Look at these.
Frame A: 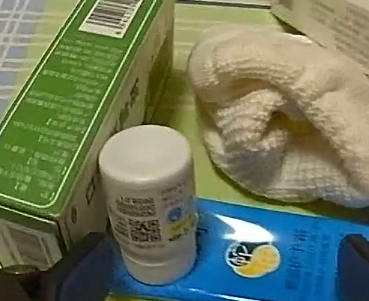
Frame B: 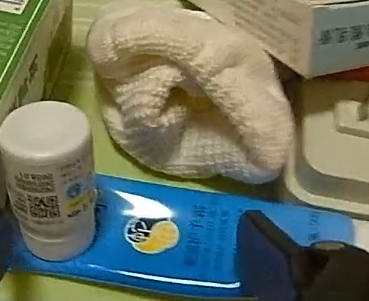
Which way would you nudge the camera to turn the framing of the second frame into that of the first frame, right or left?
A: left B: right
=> A
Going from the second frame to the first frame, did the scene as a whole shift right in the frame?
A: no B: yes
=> B
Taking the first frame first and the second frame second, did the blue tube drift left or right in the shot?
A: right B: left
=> B
